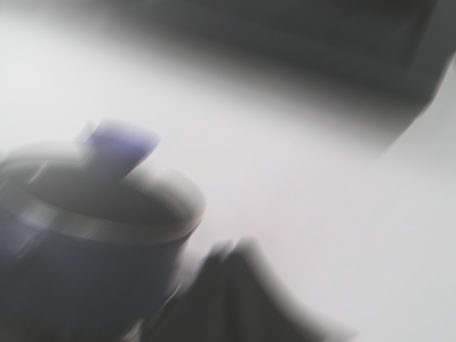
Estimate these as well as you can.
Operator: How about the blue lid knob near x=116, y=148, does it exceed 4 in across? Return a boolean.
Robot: false
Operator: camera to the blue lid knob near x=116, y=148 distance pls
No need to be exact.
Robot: approx. 13 in
